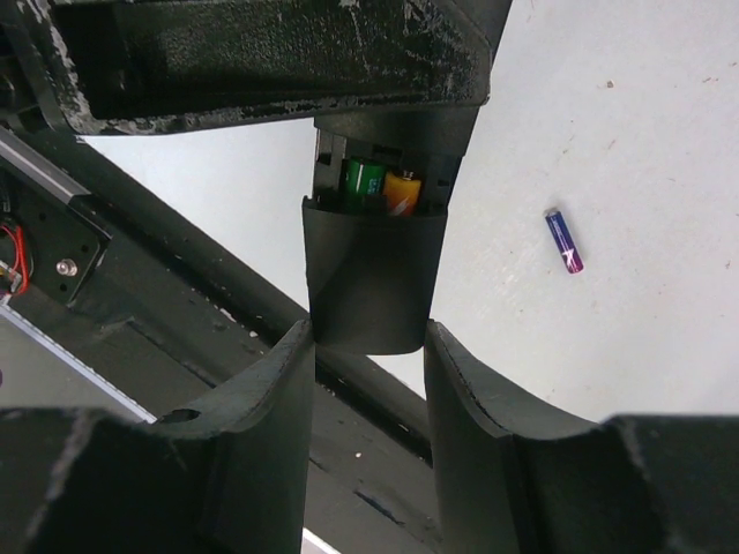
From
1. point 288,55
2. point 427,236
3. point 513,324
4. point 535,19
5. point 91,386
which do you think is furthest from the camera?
point 91,386

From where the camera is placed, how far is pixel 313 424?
0.36m

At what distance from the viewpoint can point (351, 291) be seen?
0.14 metres

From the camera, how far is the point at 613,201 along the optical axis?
298 mm

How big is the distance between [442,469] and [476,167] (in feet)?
0.79

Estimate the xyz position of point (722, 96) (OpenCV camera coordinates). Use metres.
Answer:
(0.214, -0.113, 0.275)

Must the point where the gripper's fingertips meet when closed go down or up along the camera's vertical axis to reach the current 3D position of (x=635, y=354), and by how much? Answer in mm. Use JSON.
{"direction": "down", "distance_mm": 37}

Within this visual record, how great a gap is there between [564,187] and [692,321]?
130 millimetres

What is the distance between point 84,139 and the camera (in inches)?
13.14

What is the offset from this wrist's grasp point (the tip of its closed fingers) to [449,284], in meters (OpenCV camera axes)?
(0.055, -0.013, 0.177)

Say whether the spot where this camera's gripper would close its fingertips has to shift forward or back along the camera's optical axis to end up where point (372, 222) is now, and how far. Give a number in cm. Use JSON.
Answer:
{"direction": "back", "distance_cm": 2.7}

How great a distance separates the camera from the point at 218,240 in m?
0.34

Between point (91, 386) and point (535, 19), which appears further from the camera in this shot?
point (91, 386)

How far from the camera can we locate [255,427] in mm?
68

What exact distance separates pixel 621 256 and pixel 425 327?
22.5 cm

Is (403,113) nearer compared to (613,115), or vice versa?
(403,113)

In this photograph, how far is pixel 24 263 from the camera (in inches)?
13.93

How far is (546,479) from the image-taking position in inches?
1.94

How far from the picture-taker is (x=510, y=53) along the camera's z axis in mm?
286

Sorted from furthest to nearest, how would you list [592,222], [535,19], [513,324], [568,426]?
1. [513,324]
2. [592,222]
3. [535,19]
4. [568,426]

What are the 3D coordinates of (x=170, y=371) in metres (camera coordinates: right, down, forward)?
(-0.168, 0.075, 0.369)

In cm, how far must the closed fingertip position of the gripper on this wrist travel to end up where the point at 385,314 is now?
1.2

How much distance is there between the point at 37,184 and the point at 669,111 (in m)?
0.45

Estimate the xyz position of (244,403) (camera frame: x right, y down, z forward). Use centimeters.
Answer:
(-2.4, 2.2, 8.2)

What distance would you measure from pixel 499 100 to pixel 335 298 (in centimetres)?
21.9

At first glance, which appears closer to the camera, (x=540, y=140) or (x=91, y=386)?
(x=540, y=140)

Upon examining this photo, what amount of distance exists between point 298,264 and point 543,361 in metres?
0.19
